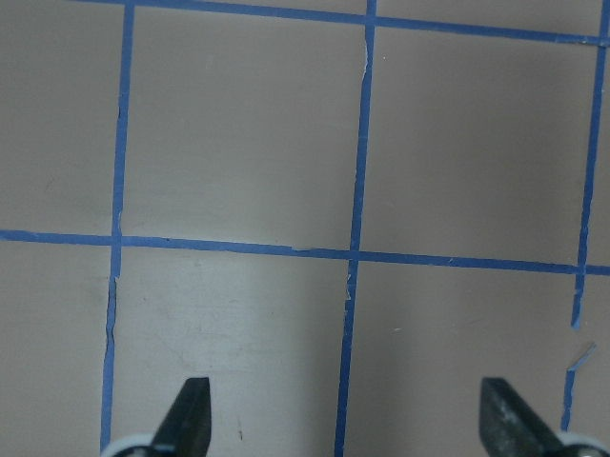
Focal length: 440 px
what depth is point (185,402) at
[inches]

Somewhere near 5.0in.

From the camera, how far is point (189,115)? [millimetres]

Somewhere near 444mm.

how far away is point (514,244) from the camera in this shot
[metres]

Looks like 0.462m.

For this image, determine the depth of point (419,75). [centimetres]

Around 45.2cm.

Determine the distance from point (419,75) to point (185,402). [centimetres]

Somewhere around 41.2cm.

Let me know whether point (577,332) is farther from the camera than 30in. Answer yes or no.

no

